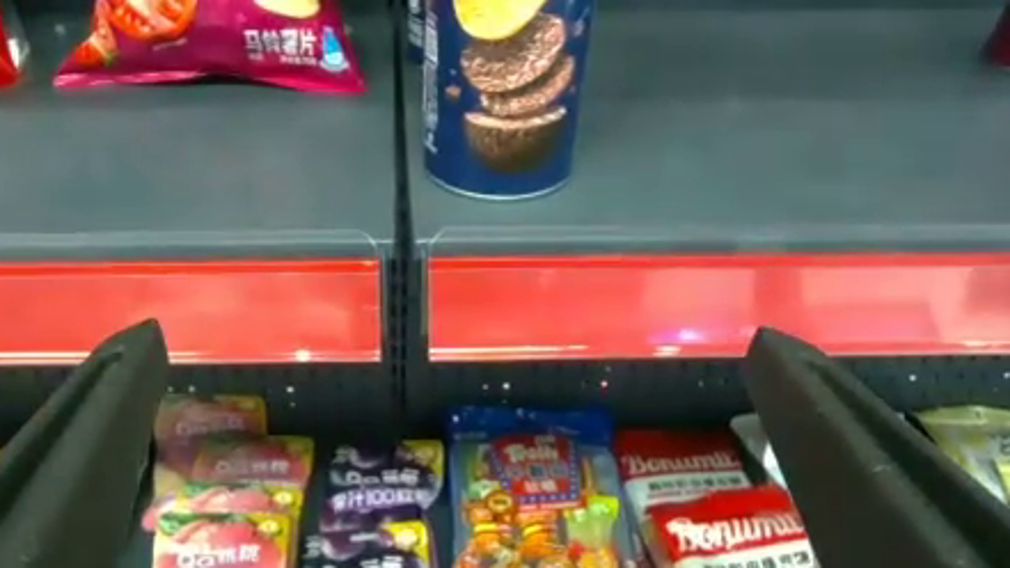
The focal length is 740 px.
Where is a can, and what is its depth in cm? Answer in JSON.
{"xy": [509, 8], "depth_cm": 26.2}
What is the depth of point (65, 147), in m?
0.355
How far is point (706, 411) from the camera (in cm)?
76.6
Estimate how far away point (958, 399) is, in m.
0.779
